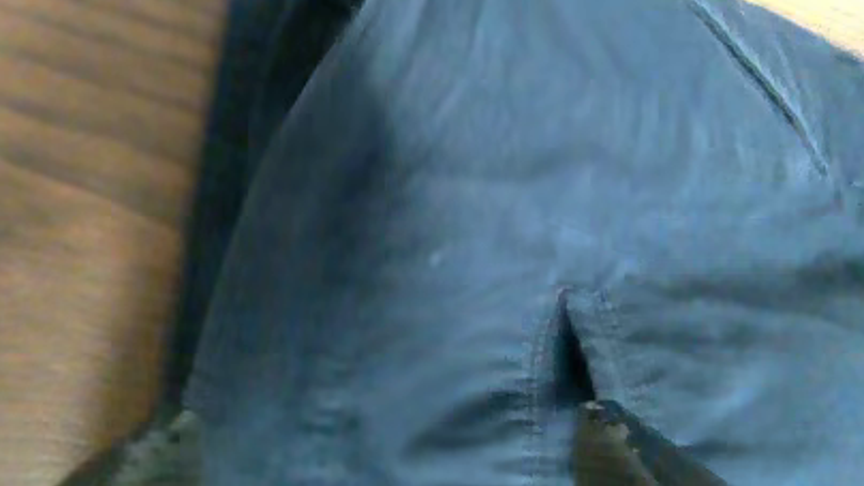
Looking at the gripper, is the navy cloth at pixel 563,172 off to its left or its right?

right

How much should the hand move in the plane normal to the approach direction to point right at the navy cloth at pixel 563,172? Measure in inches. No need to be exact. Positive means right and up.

2, -1

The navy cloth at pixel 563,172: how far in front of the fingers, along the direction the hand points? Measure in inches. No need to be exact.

6

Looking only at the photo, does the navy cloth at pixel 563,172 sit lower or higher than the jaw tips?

higher

